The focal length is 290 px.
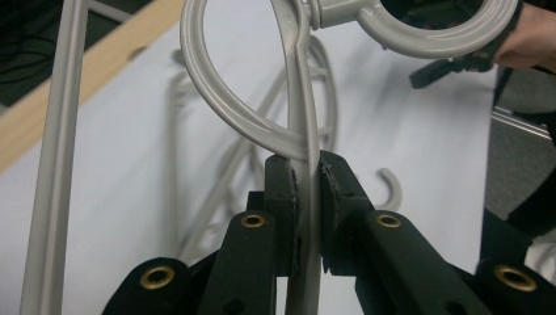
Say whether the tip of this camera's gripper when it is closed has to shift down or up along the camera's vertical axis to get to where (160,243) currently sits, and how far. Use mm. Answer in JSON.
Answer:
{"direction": "down", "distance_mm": 79}

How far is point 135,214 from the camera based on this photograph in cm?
30.1

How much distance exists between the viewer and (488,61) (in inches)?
11.31

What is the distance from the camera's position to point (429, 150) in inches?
14.48

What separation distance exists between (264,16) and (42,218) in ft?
1.580

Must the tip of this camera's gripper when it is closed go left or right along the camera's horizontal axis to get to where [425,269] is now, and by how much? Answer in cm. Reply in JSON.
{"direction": "right", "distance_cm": 1.8}

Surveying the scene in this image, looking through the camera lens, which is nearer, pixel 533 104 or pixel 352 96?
pixel 352 96

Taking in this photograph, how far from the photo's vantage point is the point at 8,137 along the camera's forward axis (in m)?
0.364

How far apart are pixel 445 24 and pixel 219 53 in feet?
1.000

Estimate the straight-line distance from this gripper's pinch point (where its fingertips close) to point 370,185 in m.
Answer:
0.245

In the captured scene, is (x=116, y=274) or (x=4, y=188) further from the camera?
(x=4, y=188)

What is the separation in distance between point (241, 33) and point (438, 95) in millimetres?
322

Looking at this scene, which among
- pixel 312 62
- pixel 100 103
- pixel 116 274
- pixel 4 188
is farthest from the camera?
pixel 312 62

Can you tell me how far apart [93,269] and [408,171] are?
358mm

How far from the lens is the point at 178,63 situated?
1.387 ft

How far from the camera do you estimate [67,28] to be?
14.1 centimetres

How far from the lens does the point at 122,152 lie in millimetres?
339

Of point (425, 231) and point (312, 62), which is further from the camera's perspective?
point (312, 62)

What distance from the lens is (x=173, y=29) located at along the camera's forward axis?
18.28 inches

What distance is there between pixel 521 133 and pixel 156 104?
156.0 centimetres

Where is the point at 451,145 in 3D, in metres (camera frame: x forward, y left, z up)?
(0.374, -0.229, 0.017)

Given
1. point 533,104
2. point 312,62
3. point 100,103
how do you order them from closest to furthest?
point 100,103 < point 312,62 < point 533,104

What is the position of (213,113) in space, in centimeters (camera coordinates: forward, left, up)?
(37.6, 8.6, 5.8)

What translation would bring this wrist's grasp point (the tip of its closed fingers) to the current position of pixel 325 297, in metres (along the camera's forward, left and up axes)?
(0.157, -0.036, -0.126)

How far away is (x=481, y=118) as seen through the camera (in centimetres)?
40.1

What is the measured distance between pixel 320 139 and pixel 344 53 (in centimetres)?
18.0

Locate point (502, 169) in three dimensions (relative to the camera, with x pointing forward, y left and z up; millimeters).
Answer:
(1180, -939, -51)
